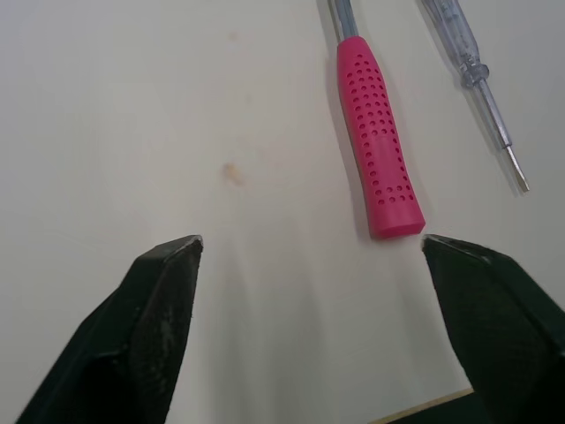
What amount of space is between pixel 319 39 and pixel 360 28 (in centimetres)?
2.5

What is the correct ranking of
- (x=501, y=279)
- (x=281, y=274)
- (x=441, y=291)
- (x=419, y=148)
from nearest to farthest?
(x=501, y=279) → (x=441, y=291) → (x=281, y=274) → (x=419, y=148)

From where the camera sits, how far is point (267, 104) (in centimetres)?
17.5

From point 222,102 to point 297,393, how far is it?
13.7 centimetres

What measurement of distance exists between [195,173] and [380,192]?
85 millimetres

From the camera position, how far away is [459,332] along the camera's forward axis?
83 millimetres

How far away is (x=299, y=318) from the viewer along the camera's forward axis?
5.81 inches

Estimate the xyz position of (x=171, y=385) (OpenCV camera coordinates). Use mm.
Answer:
(-24, 36, 73)

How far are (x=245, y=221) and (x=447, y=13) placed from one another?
16.2cm

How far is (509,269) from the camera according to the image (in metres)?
0.070

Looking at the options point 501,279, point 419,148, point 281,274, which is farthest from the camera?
point 419,148

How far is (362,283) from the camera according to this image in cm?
15.4

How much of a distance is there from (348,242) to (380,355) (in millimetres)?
49

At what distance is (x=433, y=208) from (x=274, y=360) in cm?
10.0

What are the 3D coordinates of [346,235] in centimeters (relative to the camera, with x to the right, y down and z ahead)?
(2.8, 1.0, 16.0)

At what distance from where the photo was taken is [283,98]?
0.177m

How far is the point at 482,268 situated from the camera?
2.86 inches

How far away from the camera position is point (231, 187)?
162 millimetres

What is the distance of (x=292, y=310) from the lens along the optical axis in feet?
0.487

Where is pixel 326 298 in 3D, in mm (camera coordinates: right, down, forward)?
(18, 36, 151)

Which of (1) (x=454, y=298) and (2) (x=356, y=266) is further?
(2) (x=356, y=266)

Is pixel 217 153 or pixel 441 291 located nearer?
pixel 441 291
